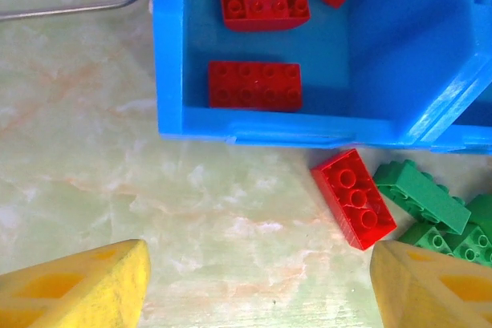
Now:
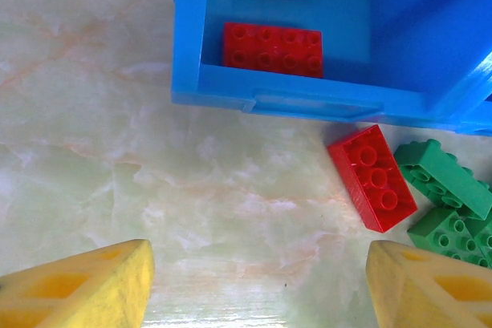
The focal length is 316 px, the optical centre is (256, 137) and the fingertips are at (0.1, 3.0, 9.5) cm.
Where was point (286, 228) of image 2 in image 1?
[274, 248]
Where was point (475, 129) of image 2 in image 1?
[447, 150]
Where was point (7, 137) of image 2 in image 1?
[13, 175]
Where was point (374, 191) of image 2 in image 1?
[354, 211]
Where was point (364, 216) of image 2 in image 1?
[347, 235]
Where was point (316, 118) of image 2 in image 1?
[297, 146]
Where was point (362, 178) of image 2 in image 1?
[342, 199]
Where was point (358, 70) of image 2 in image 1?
[337, 95]
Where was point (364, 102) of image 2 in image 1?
[338, 132]
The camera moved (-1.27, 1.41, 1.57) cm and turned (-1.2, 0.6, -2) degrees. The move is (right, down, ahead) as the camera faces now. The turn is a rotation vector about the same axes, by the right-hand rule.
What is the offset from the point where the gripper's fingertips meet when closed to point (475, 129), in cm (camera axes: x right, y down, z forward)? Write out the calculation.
Match in image 1: (447, 150)
Lens distortion: small
Without the rotation = (447, 150) rotated by (1.2, -0.6, 2) degrees = (442, 150)
Disparity in x = 442 - 475 = -33 px
Pixels from centre = 442 - 256 = 186 px
Depth = (focal length * move right - pixels from centre * move ahead) / disparity = (316 * (-1.27) - 186 * 1.57) / (-33) = (-401.32 - 292.02) / (-33) = -693.34 / (-33) = 21.0 cm
Right of the camera ~ 14.8 cm
Down from the camera ~ -0.5 cm
Offset = (right, down, depth) - fingertips = (14.8, -0.5, 21.0) - (0.1, 3.0, 9.5) = (14.7, -3.5, 11.5) cm
Between the fingers? no
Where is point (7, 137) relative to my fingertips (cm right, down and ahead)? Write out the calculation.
Match in image 1: (13, 175)
Lens distortion: small
Without the rotation = (13, 175) rotated by (1.2, -0.6, 2) degrees = (7, 160)
Disparity in y = 160 - 137 = 23 px
Pixels from centre = 160 - 137 = 23 px
Depth = (focal length * move down - pixels from centre * move ahead) / disparity = (316 * 1.41 - 23 * 1.57) / 23 = (445.56 - 36.11) / 23 = 409.45 / 23 = 17.8 cm
Right of the camera ~ -14.2 cm
Down from the camera ~ 0.0 cm
Offset = (right, down, depth) - fingertips = (-14.2, 0.0, 17.8) - (0.1, 3.0, 9.5) = (-14.3, -3.0, 8.3) cm
Between the fingers? no
